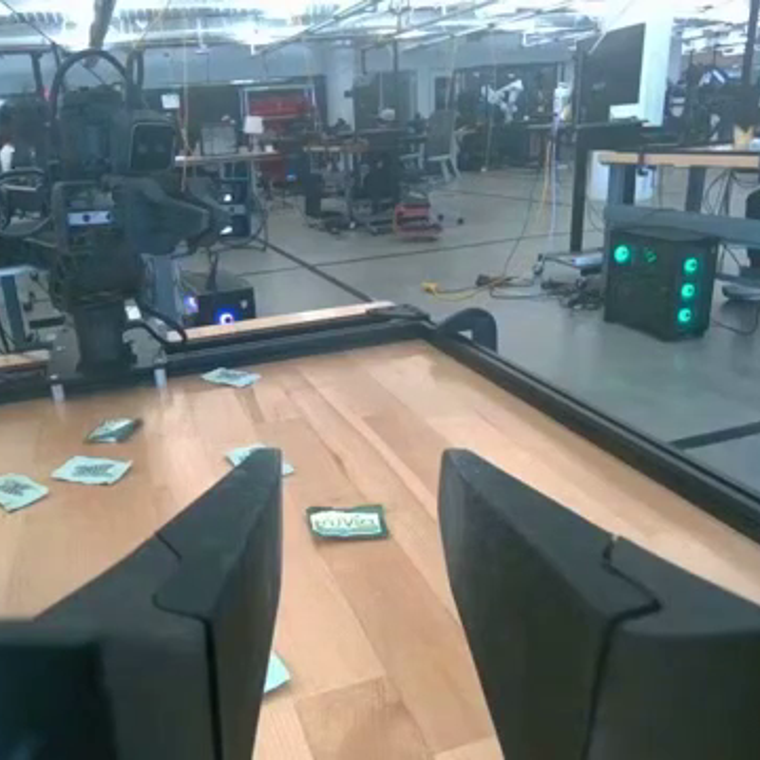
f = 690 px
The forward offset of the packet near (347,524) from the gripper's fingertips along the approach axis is twenty-eight centimetres.
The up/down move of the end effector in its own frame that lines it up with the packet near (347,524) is eighteen centimetres down.
